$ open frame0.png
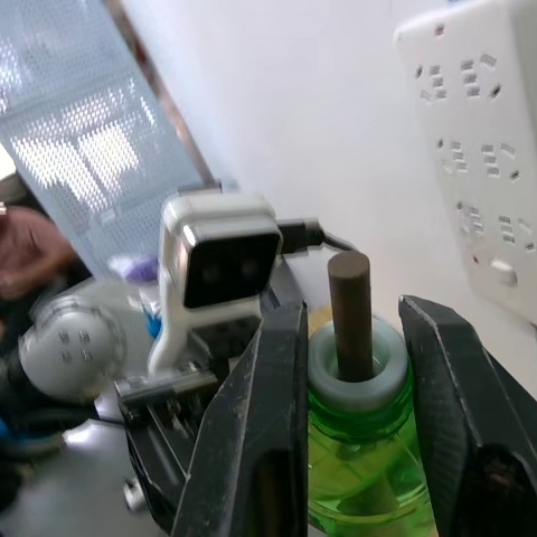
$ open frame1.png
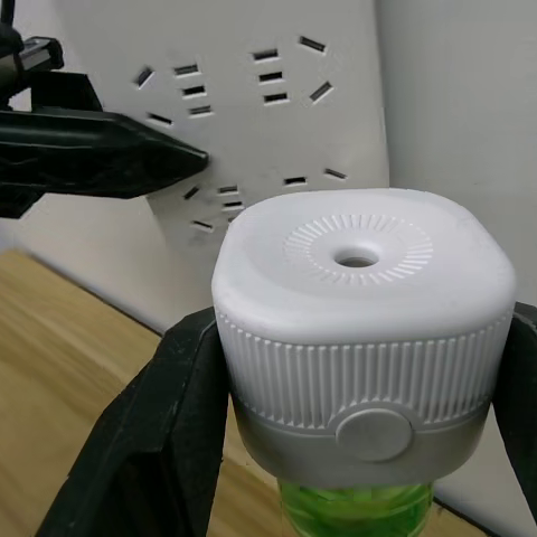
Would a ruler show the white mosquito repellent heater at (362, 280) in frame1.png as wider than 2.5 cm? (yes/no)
yes
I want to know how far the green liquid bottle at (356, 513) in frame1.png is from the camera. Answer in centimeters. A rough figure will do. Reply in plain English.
The green liquid bottle at (356, 513) in frame1.png is at a depth of 9 cm.
